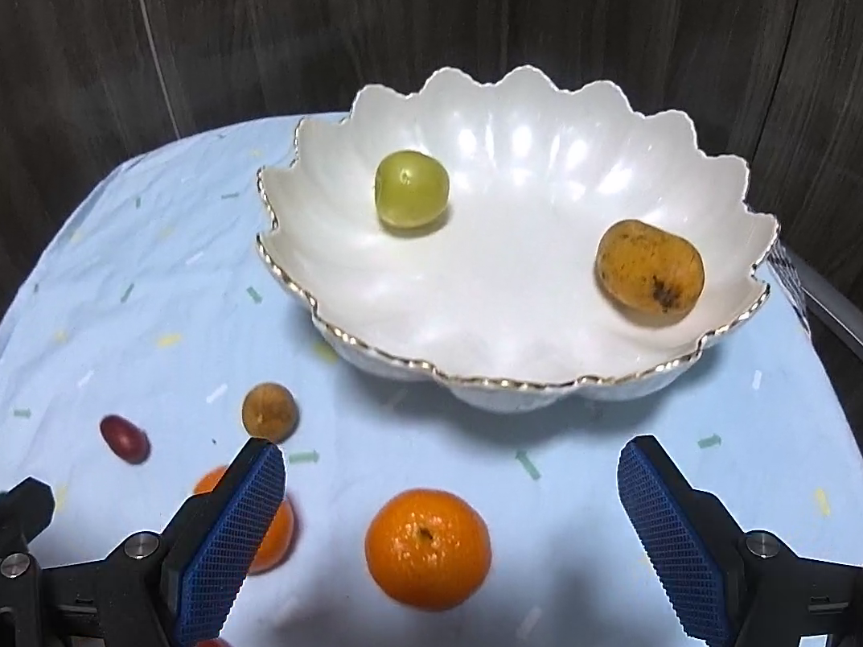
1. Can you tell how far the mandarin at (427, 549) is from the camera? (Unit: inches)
I'd say 6.2 in.
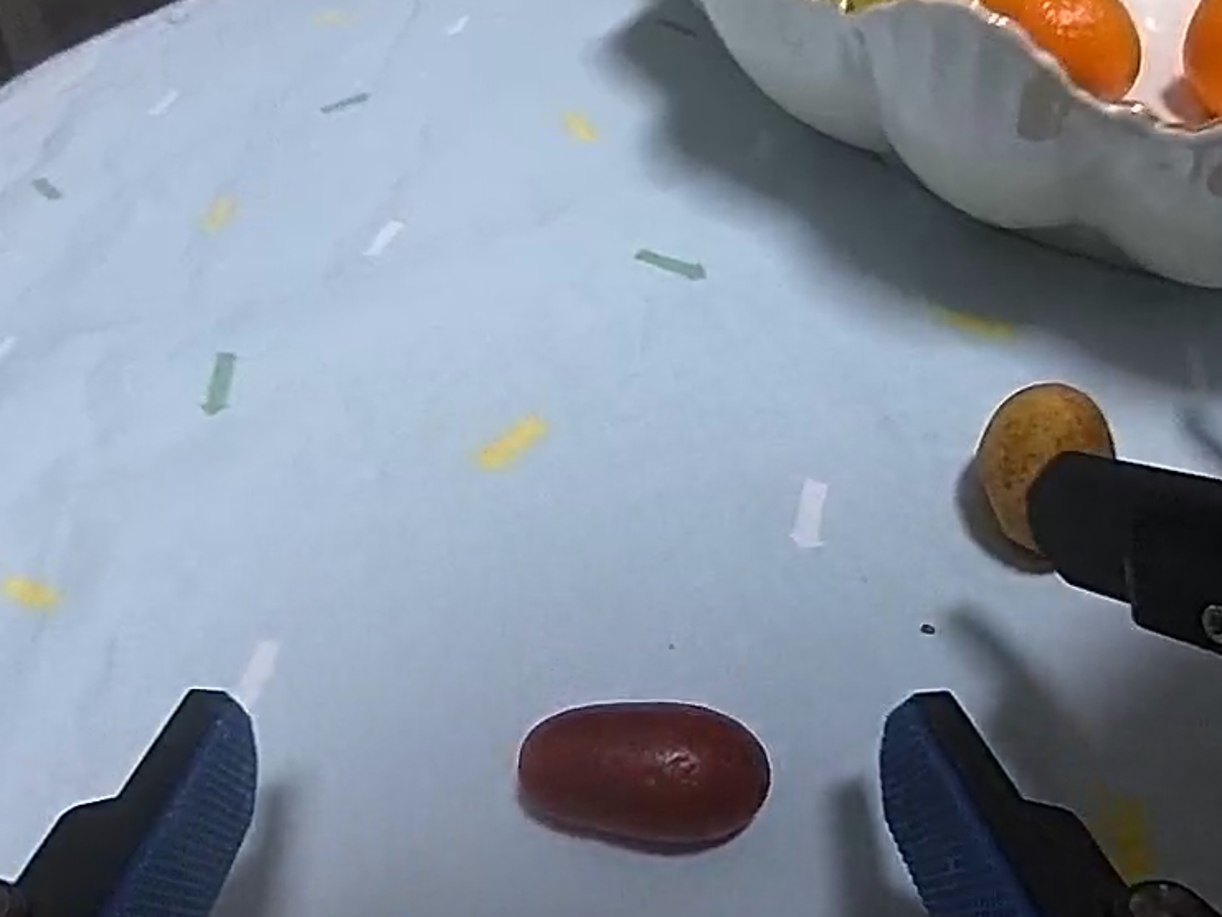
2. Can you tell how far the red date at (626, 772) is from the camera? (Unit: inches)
I'd say 5.0 in.
